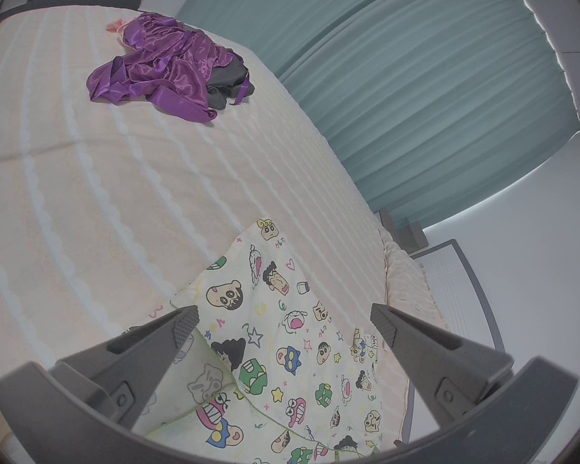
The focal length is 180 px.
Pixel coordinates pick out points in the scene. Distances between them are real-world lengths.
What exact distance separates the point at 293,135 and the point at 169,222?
634 millimetres

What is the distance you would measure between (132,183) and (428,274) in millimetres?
1455

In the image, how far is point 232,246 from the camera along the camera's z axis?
10.57 inches

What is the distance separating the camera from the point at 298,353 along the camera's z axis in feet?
0.923

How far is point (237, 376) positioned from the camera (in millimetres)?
190

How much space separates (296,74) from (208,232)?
57.72 inches

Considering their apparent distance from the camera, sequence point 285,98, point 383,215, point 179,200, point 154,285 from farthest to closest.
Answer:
point 383,215 > point 285,98 > point 179,200 > point 154,285

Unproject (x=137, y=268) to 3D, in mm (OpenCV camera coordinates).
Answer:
(-170, 44, 166)

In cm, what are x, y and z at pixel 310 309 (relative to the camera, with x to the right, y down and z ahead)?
(4.1, 15.2, 34.5)

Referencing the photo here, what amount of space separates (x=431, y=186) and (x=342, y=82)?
1.077 metres

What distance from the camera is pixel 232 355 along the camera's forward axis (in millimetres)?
199

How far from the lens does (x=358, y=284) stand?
0.569m

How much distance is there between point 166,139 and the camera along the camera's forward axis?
24.9cm

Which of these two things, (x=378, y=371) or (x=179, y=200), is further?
(x=378, y=371)

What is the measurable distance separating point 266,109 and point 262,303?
0.664 metres

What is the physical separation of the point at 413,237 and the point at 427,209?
0.283m

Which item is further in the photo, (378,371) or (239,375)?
(378,371)

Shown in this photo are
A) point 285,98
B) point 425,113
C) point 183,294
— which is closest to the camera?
point 183,294

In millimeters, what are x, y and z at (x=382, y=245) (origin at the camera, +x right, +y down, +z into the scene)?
(517, 83, 971)

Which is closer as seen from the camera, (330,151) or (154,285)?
(154,285)

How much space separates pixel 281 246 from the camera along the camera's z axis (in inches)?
13.72

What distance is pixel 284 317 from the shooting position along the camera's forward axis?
29.3 cm

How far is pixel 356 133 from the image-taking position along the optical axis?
122.0 cm
